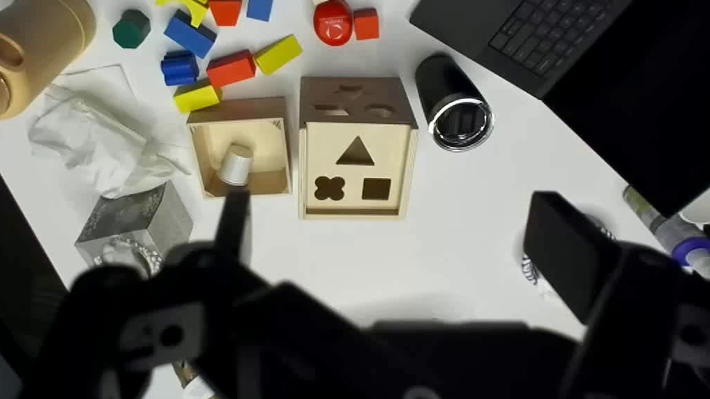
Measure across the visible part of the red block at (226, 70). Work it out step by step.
Physical span ≈ 6.4 cm
Edges: (208, 76), (254, 62)
Apparent span = √((254 - 208)² + (76 - 62)²) = 48 px
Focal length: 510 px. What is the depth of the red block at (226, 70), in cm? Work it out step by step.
Distance = focal length · physical span / apparent span = 510 · 6.4 / 48 = 68.0 cm
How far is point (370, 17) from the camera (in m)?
0.643
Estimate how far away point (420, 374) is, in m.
0.074
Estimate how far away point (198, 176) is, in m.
0.725
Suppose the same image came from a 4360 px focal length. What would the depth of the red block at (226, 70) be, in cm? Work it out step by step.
Distance = focal length · physical span / apparent span = 4360 · 6.4 / 48 = 581.3 cm
